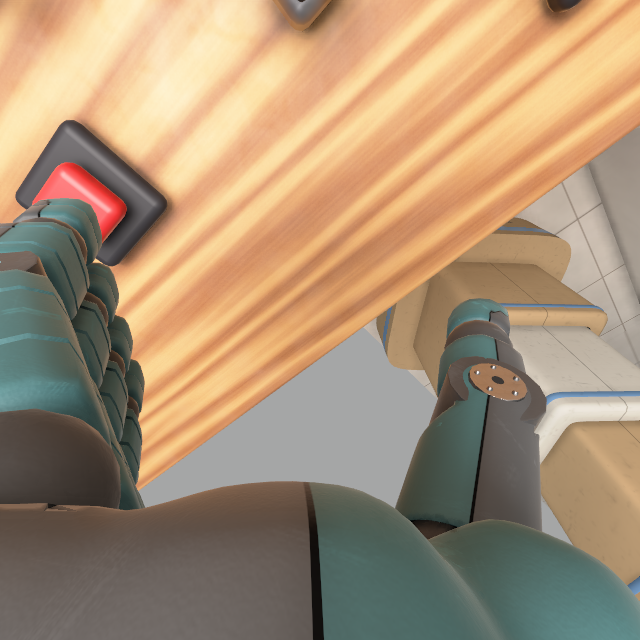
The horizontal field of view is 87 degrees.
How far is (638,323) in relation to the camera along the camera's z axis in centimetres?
142.5

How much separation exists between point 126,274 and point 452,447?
0.39m

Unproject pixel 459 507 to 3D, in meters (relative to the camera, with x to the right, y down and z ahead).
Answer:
(0.032, 0.043, 0.077)

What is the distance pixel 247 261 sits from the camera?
0.38 metres

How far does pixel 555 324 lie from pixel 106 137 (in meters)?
0.89

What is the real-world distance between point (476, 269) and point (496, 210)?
2.049 ft

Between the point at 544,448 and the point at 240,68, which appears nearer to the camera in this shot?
the point at 240,68

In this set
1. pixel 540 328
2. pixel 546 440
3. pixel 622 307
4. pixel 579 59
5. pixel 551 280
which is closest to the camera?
pixel 579 59

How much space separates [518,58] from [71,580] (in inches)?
16.17

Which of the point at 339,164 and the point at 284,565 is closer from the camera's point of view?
the point at 284,565

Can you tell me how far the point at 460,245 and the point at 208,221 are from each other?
27.9 centimetres

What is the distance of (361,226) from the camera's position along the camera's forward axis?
14.39 inches

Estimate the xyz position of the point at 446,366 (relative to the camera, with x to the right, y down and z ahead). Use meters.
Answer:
(0.051, 0.019, 0.136)

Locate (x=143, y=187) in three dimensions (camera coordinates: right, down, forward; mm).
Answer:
(-162, -122, 311)

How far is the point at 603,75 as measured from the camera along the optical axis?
305 mm

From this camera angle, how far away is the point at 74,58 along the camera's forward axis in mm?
271

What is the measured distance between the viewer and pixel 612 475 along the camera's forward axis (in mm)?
517

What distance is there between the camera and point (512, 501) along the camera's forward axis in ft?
0.26

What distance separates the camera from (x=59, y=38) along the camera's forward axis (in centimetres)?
26.4

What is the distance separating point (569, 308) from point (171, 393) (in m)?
0.85

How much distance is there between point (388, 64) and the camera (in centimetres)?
28.9

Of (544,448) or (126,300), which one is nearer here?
(126,300)

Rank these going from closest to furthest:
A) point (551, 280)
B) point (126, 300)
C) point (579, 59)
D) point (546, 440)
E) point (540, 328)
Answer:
point (579, 59) → point (126, 300) → point (546, 440) → point (540, 328) → point (551, 280)
